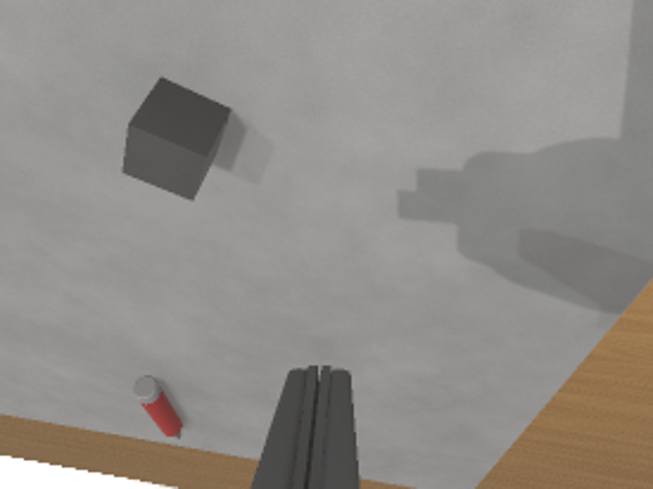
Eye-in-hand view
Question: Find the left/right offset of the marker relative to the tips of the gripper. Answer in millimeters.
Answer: Left: 151mm

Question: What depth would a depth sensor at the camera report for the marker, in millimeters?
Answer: Around 395mm

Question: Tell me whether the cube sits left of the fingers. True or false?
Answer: True

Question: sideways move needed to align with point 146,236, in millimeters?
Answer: Left: 96mm

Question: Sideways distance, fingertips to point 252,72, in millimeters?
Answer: Left: 28mm

